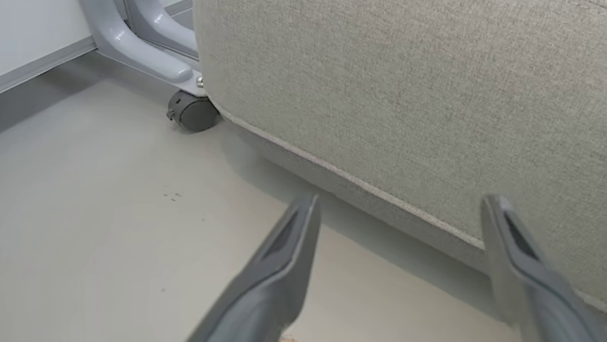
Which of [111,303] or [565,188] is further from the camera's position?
[111,303]

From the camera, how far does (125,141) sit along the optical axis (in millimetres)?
591

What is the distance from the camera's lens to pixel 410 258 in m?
0.457

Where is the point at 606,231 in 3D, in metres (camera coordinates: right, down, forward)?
(0.220, 0.044, 0.252)

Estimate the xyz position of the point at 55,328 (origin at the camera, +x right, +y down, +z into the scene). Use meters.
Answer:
(-0.229, 0.147, 0.411)

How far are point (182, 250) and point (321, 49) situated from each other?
0.276 meters

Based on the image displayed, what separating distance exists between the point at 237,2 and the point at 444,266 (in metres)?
0.348

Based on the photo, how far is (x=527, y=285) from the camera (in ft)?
0.237

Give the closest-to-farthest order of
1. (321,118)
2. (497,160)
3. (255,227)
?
(497,160) → (321,118) → (255,227)

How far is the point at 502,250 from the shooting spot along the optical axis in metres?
0.083

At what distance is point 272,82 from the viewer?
0.381 metres

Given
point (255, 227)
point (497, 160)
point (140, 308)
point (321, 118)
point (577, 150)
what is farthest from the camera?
point (255, 227)

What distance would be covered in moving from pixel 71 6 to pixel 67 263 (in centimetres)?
34.5

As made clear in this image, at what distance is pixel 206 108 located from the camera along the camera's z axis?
59.5cm

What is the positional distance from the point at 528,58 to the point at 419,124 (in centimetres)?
9.3

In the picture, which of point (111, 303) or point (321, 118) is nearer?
point (321, 118)

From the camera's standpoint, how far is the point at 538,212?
0.911 ft

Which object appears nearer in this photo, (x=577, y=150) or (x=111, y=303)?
(x=577, y=150)

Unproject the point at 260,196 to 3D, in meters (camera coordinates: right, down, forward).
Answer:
(-0.051, 0.032, 0.524)

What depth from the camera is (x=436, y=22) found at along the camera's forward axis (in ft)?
0.863

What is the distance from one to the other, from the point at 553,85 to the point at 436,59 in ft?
0.264

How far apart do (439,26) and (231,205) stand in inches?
13.35

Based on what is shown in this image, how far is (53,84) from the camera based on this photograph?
2.212 feet
